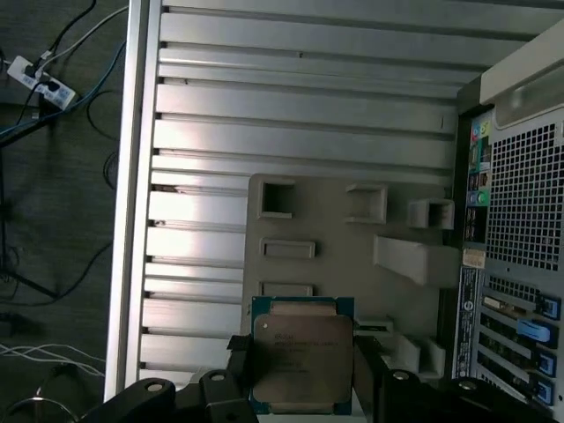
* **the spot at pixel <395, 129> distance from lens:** 38.8 centimetres.
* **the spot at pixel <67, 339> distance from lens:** 120.9 centimetres.
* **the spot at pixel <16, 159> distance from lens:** 119.1 centimetres.
